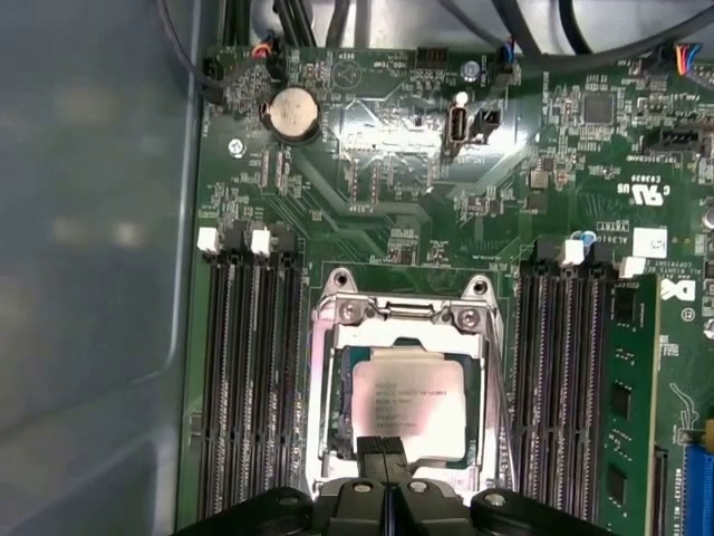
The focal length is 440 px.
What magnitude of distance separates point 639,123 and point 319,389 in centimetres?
16.7

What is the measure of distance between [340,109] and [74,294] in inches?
4.71

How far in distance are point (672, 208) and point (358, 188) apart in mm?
125

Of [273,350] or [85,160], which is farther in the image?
[273,350]

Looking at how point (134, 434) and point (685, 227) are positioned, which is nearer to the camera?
point (134, 434)

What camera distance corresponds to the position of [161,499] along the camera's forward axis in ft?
0.584

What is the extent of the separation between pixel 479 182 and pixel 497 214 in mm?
15

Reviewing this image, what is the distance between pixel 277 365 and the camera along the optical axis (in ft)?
0.586

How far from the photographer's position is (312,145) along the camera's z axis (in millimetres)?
183

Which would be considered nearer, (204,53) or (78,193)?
(78,193)

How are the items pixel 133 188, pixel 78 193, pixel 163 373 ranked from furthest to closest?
pixel 163 373 > pixel 133 188 > pixel 78 193

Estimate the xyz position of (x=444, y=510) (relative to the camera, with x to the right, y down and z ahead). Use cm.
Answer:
(2.0, 5.3, 9.7)

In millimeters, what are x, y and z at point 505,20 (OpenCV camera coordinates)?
(50, -83, 145)

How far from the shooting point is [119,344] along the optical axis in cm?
14.1

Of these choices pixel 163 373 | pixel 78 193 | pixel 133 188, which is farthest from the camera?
pixel 163 373

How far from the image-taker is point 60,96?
110mm

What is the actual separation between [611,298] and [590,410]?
0.044m

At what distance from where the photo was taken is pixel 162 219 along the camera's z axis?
164 millimetres

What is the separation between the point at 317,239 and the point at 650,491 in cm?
14.5

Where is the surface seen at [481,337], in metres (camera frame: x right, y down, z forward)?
(0.049, 0.025, 0.172)

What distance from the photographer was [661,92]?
6.92 inches

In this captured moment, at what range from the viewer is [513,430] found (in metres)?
0.173

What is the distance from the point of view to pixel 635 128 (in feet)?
0.577
